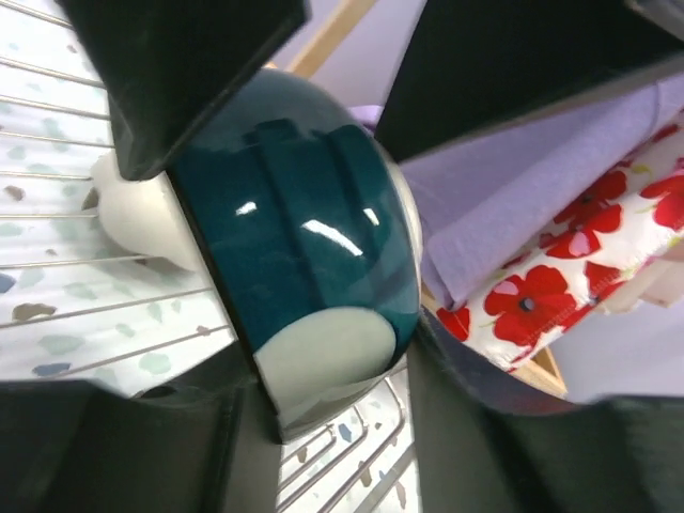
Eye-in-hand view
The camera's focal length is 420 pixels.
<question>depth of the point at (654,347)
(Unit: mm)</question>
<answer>The point at (654,347) sits about 720 mm away.</answer>
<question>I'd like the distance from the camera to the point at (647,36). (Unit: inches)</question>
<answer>The depth is 3.1 in.</answer>
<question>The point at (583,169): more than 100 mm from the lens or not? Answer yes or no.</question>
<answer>Yes.</answer>
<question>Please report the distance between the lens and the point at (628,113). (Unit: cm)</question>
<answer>I'd estimate 24.8 cm.</answer>
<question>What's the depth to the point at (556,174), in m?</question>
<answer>The point at (556,174) sits about 0.267 m away.</answer>
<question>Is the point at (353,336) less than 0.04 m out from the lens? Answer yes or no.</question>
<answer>No.</answer>
